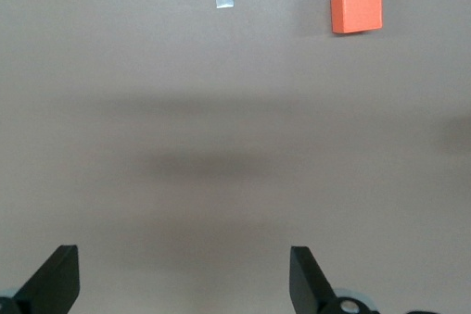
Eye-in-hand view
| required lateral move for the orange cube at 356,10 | Right |
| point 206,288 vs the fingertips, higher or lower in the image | Lower |
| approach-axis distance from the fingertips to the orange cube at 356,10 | 31.1 centimeters |
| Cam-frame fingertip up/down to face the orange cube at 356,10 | Up |
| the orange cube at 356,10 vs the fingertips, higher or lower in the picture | Higher |
